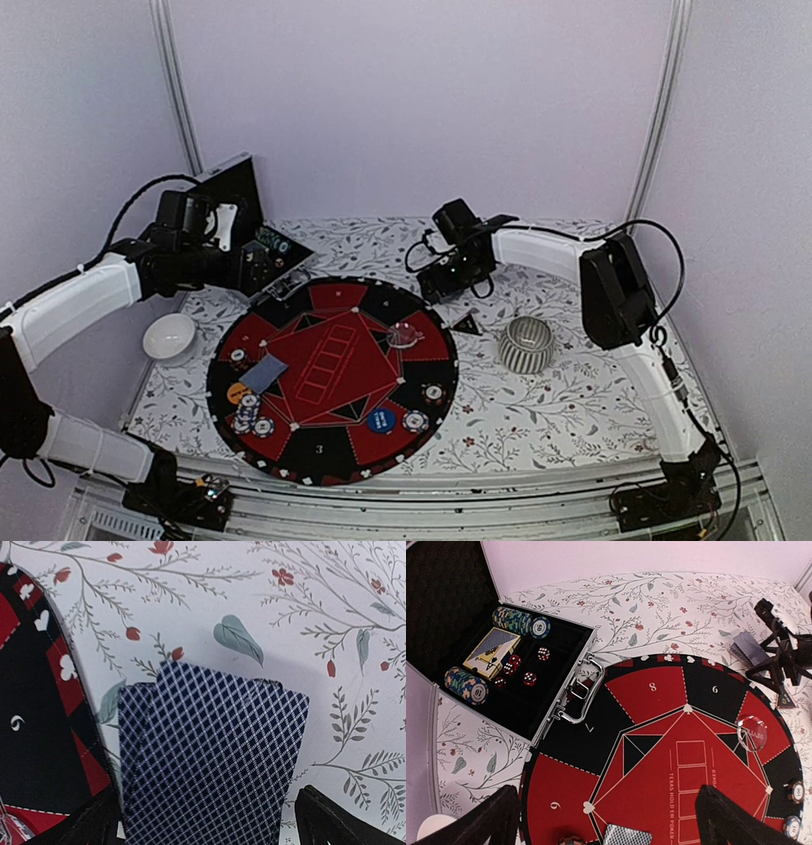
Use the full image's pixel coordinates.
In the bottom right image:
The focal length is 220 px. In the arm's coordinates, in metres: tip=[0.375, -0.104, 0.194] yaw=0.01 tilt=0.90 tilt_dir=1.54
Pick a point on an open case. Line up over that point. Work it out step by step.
Open case: pixel (444, 598)
Spot straight below the gripper: (600, 793)
Gap right in the picture ≈ -0.238 m
Gap up in the picture ≈ 0.233 m
Picture right, in the arm's axes = (cos(yaw), sin(yaw)) = (cos(0.01), sin(0.01)) = (1.000, 0.010)
Picture up, in the arm's axes = (-sin(yaw), cos(yaw)) = (-0.010, 1.000)
Move = gap right * picture right + gap up * picture up = -0.238 * (1.000, 0.010) + 0.233 * (-0.010, 1.000) = (-0.240, 0.231) m
Goal = tip + move = (0.375, -0.104) + (-0.240, 0.231) = (0.135, 0.127) m
Length of the move = sqrt((-0.240)^2 + 0.231^2) = 0.333 m
Already lined up (within 0.02 m)? 0.333 >= 0.02, so no
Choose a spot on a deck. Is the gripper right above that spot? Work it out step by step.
Deck: pixel (492, 652)
Spot straight below the gripper: (600, 793)
Gap right in the picture ≈ -0.180 m
Gap up in the picture ≈ 0.200 m
Picture right, in the arm's axes = (cos(yaw), sin(yaw)) = (cos(0.01), sin(0.01)) = (1.000, 0.010)
Picture up, in the arm's axes = (-sin(yaw), cos(yaw)) = (-0.010, 1.000)
Move = gap right * picture right + gap up * picture up = -0.180 * (1.000, 0.010) + 0.200 * (-0.010, 1.000) = (-0.182, 0.198) m
Goal = tip + move = (0.375, -0.104) + (-0.182, 0.198) = (0.193, 0.094) m
Length of the move = sqrt((-0.182)^2 + 0.198^2) = 0.269 m
Lined up (within 0.02 m)? 0.269 >= 0.02, so no
